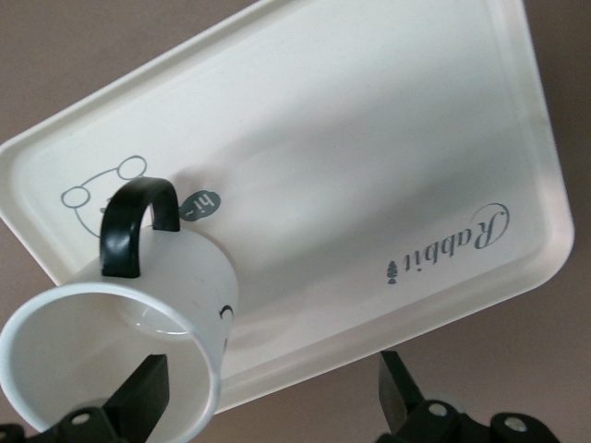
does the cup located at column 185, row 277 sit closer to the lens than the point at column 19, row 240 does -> Yes
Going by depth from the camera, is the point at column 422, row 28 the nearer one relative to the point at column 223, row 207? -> Yes
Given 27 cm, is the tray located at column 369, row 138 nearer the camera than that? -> Yes
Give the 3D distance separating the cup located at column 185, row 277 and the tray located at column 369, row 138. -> 12.7 cm
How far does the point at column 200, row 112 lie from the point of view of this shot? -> 20.1 cm
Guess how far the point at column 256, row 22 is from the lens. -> 18.6 cm
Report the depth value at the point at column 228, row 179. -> 21.4 cm
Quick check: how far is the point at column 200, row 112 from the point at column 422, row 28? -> 12.8 cm
